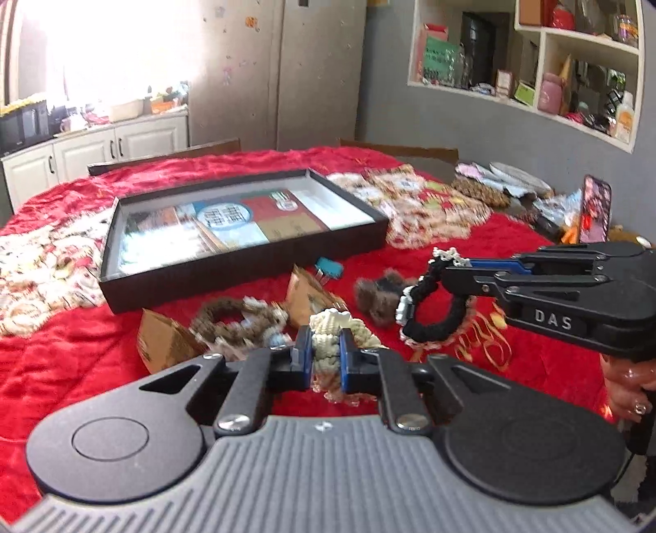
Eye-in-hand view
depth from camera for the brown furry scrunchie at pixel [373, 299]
259 mm
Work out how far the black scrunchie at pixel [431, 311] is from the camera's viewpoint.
278 mm
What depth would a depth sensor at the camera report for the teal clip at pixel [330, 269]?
315 mm
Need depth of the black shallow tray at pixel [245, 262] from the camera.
283 mm
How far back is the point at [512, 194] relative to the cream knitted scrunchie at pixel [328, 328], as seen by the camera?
548 mm
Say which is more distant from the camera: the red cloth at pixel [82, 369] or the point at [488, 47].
the point at [488, 47]
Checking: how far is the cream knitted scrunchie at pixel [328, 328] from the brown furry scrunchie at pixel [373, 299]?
128 mm
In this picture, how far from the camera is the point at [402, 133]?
1405 mm
